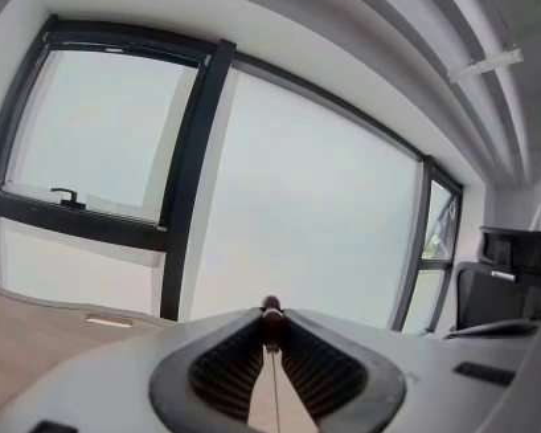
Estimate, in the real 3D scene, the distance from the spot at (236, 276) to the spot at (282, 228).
0.324 meters
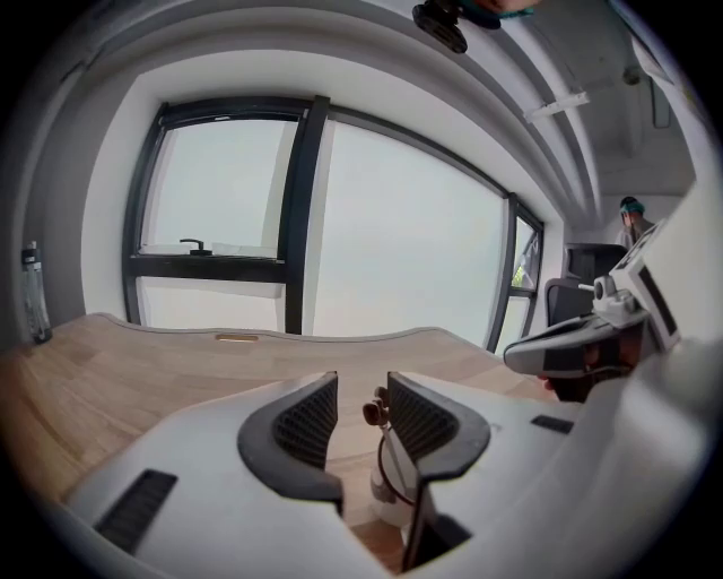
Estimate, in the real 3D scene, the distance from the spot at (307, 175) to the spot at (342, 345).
0.686 meters
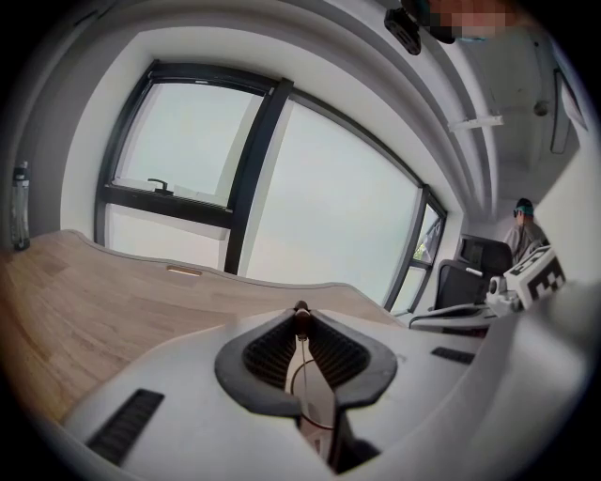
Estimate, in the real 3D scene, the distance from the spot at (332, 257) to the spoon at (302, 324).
1.001 meters
